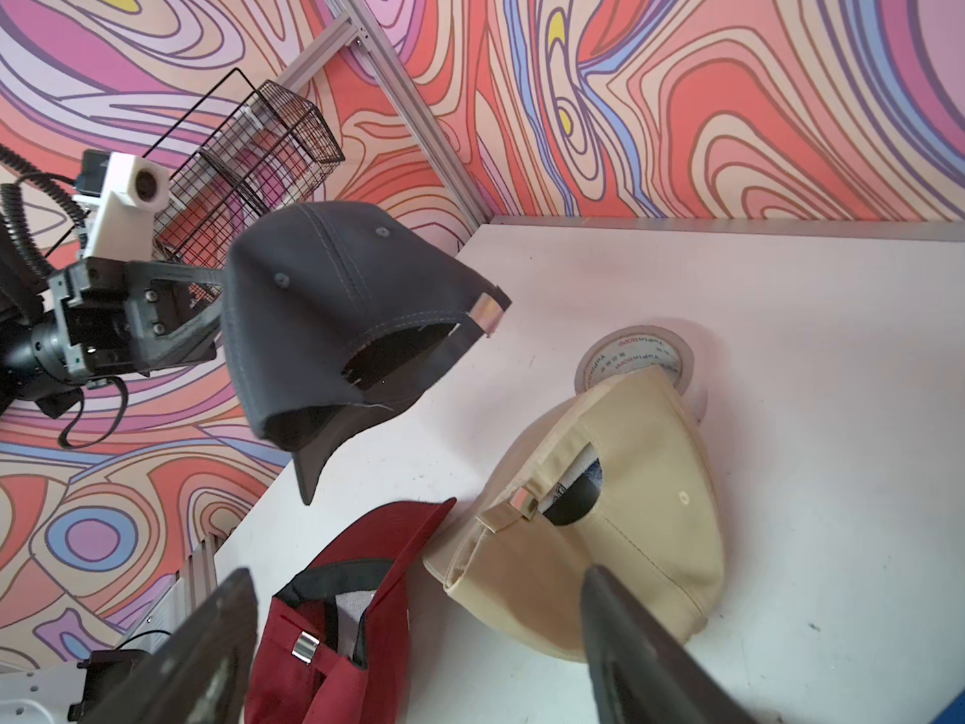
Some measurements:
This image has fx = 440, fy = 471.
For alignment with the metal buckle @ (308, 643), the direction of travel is left.
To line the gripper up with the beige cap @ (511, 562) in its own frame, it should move 0.06 metres right and 0.17 metres down.
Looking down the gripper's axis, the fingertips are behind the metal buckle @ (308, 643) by 0.18 metres.
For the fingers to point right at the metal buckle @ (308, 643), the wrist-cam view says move down.
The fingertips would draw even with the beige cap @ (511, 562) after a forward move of 0.14 metres.
